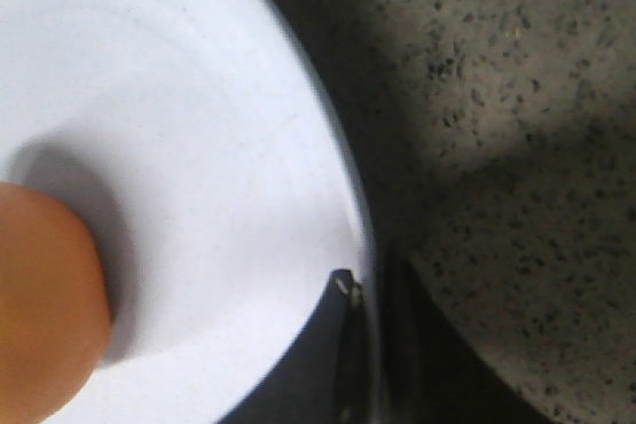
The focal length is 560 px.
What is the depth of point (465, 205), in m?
0.128
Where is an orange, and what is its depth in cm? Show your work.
Location: (54, 312)
Edge pixels: (55, 201), (55, 411)
Size in the image = 411 - 201 = 210 px
Physical size ~ 5.5 cm
Distance from the camera = focal length * physical size / size in the image = 560 * 5.5 / 210 = 14.7 cm
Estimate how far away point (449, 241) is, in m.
0.130
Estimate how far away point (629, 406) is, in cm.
11.6
